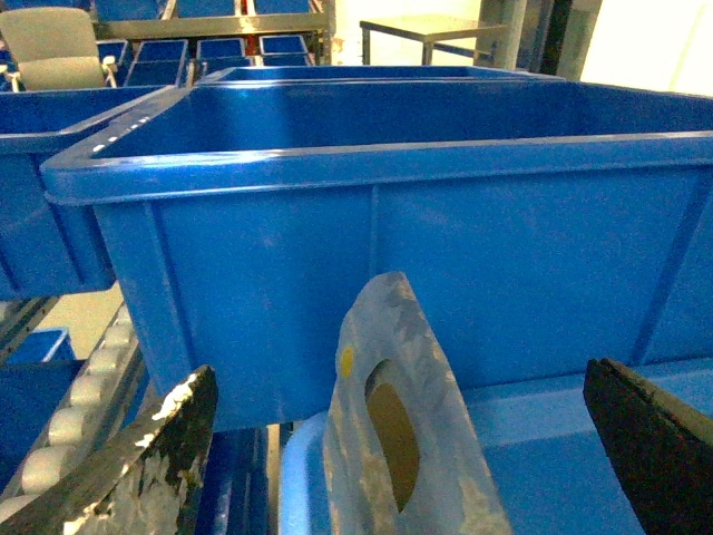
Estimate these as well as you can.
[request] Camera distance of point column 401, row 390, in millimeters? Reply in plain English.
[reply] From the viewpoint of this photo, point column 401, row 390 is 123 millimeters away.
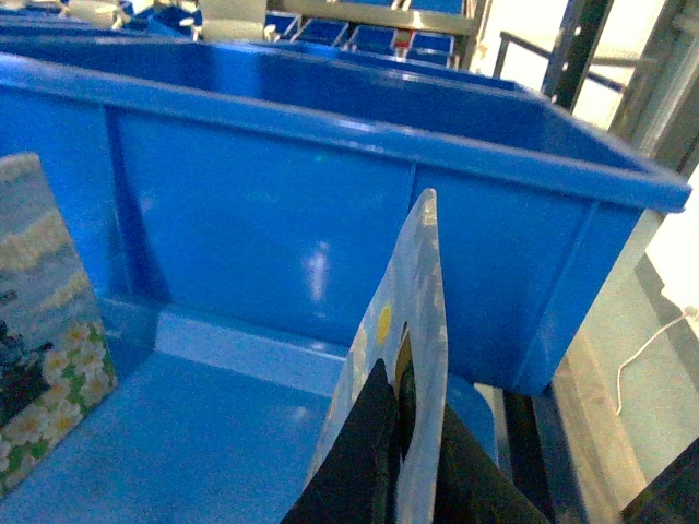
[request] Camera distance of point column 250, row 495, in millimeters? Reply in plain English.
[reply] From the viewpoint of this photo, point column 250, row 495 is 241 millimeters away.
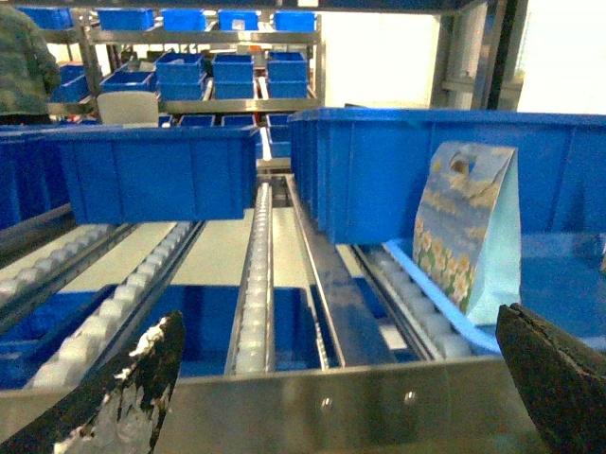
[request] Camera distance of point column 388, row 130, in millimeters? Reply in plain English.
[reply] From the viewpoint of this photo, point column 388, row 130 is 455 millimeters away.
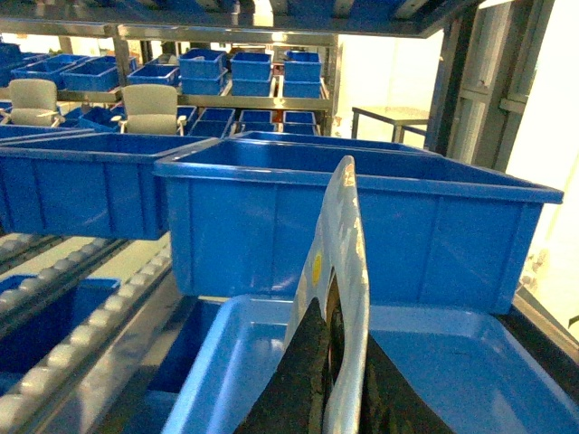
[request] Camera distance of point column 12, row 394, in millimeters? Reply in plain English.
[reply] From the viewpoint of this photo, point column 12, row 394 is 334 millimeters away.
